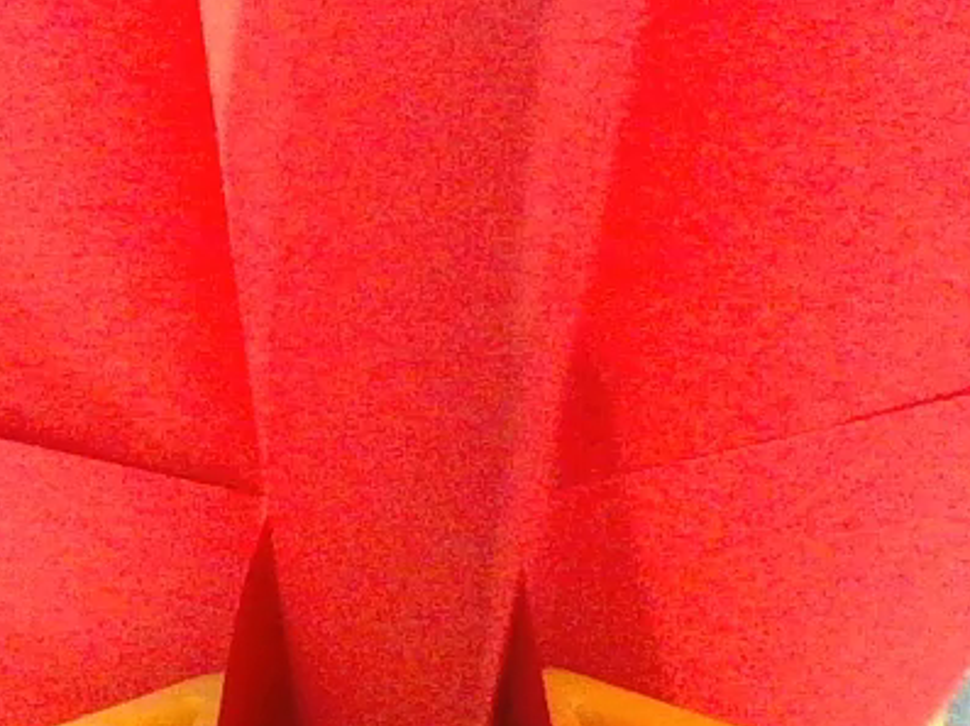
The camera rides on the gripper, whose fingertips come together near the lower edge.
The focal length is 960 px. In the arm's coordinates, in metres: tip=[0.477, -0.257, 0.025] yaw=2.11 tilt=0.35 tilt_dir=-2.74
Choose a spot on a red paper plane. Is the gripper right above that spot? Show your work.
Red paper plane: at (406, 262)
Going straight down, the gripper lands at: (382, 724)
Gap right in the picture: about 0.001 m
Gap up in the picture: about 0.044 m
Picture right, in the arm's axes = (cos(yaw), sin(yaw)) = (cos(2.11), sin(2.11)) = (-0.513, 0.858)
Picture up, in the arm's axes = (-sin(yaw), cos(yaw)) = (-0.858, -0.513)
Move = gap right * picture right + gap up * picture up = 0.001 * (-0.513, 0.858) + 0.044 * (-0.858, -0.513) = (-0.038, -0.022) m
New position = tip + move = (0.477, -0.257) + (-0.038, -0.022) = (0.439, -0.279) m
Distance to move = sqrt((-0.038)^2 + (-0.022)^2) = 0.044 m
Lined up (within 0.02 m)? 0.044 >= 0.02, so no
